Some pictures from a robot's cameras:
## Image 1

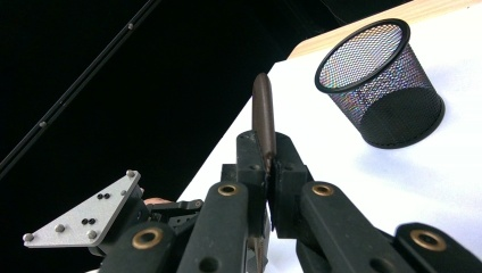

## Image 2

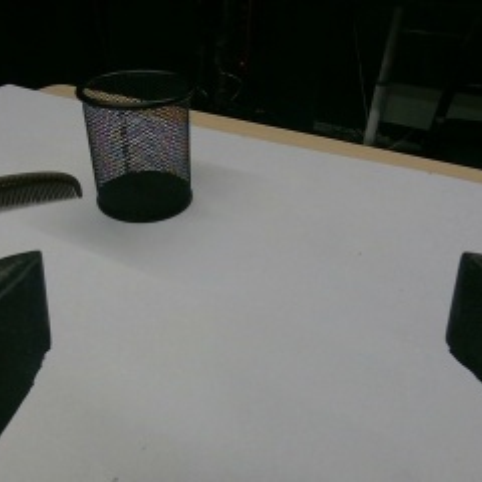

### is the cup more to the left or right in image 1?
right

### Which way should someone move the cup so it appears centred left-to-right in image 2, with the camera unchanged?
right

